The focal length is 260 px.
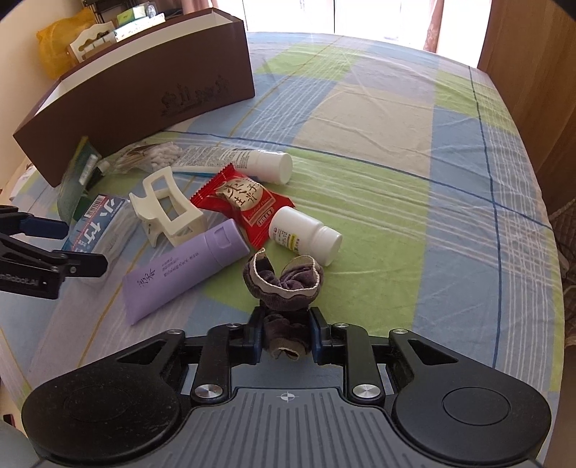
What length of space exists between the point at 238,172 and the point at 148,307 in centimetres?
13.8

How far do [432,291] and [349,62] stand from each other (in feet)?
1.453

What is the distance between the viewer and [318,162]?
26.3cm

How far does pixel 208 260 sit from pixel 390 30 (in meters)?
1.717

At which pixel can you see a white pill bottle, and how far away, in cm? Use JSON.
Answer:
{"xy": [306, 234], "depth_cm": 18.5}

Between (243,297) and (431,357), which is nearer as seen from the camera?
(431,357)

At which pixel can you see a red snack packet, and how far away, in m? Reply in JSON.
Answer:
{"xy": [248, 205], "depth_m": 0.202}

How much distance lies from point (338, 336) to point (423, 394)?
1.80 inches

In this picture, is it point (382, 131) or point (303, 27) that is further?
point (303, 27)

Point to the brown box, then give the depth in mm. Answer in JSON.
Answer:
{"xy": [144, 90], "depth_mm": 268}

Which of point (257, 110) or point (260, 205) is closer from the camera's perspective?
point (260, 205)

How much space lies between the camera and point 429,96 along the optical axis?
0.335 meters

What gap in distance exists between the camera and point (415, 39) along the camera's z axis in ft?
3.522

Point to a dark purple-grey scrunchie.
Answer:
(284, 280)

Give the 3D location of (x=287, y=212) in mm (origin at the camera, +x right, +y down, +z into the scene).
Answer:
(0, -28, 194)

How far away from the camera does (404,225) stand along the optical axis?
212 mm

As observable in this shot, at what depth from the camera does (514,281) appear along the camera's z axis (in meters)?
0.172

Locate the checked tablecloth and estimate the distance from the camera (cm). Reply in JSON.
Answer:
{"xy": [377, 151], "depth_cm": 26.7}

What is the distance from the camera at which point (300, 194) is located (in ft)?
0.785

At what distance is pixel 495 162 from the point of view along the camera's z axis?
247 mm

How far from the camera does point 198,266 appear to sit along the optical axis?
0.184 metres

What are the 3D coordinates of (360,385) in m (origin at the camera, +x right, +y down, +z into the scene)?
(0.019, 0.034, 0.061)
